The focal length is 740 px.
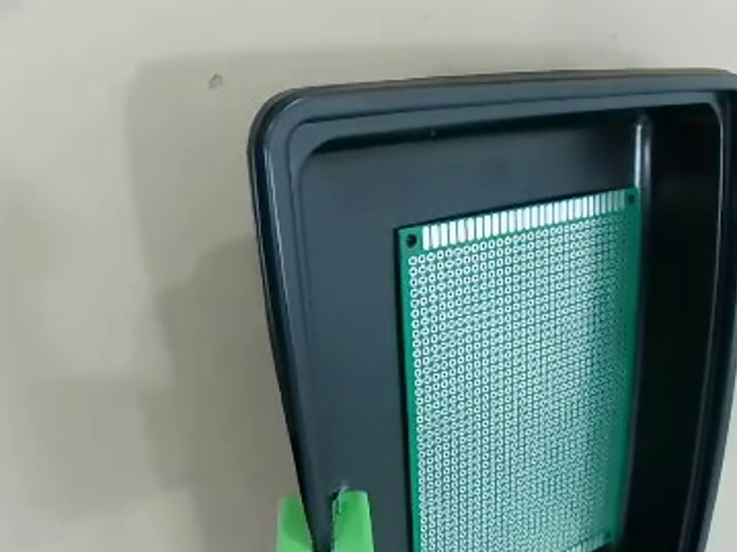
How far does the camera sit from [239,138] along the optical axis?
0.548 ft

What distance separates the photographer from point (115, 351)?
6.65 inches

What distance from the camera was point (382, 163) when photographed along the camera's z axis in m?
0.15

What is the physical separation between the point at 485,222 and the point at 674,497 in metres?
0.11

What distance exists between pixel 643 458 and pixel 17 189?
0.606 ft

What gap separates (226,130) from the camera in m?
0.17

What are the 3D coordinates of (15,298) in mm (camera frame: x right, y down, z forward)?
(-81, 4, 157)

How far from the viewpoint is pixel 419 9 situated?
0.17m

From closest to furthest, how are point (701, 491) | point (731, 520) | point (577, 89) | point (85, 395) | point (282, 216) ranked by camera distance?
point (282, 216) → point (577, 89) → point (85, 395) → point (701, 491) → point (731, 520)

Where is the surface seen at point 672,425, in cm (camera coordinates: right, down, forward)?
(8.7, 4.2, 19.8)

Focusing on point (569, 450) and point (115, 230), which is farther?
point (569, 450)

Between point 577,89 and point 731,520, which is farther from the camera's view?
point 731,520

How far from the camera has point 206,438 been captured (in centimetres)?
18.2

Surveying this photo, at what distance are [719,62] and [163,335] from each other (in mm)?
185

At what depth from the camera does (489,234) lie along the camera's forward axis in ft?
0.55

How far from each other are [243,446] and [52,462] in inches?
1.95

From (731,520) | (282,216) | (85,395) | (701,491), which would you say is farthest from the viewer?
(731,520)

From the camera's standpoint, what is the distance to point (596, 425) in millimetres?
200

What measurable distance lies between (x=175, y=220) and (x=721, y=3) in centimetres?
17.7

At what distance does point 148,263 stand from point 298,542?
74mm

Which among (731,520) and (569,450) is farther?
(731,520)

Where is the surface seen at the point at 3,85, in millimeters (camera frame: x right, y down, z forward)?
(-79, -42, 145)

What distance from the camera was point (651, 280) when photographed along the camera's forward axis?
0.643 feet
